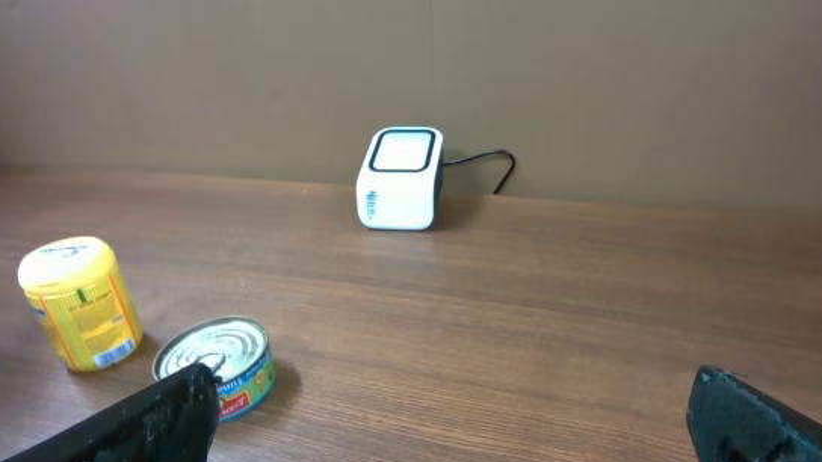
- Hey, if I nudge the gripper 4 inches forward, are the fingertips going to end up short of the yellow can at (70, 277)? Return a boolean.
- True
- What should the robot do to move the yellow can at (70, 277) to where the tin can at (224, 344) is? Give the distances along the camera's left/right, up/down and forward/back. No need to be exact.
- 4 inches to the right, 2 inches down, 0 inches forward.
